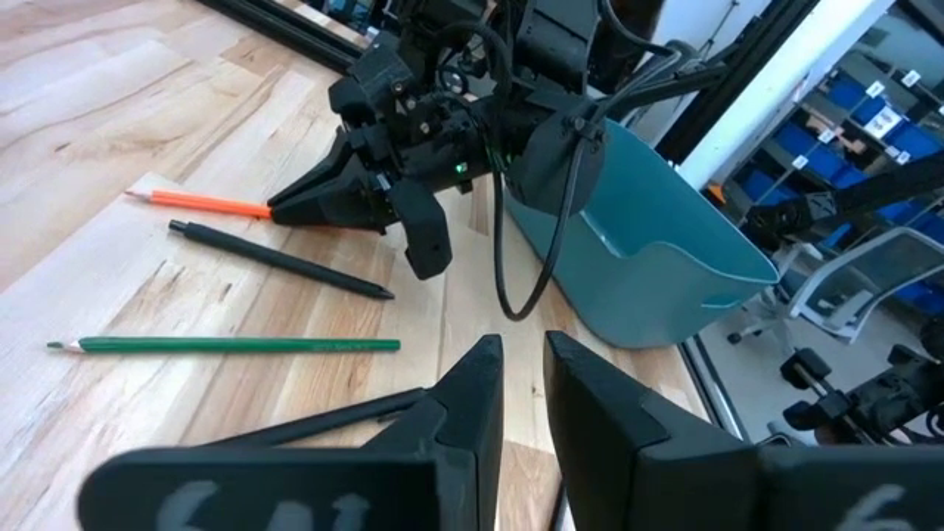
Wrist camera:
To bring the black pen near x=195, y=230 to the horizontal middle of the image, push it to the right.
the on-screen vertical direction for getting the black pen near x=195, y=230 to the green pencil near x=90, y=345 is down
In the image, the sideways direction toward the green pencil near x=90, y=345 for the gripper is left.
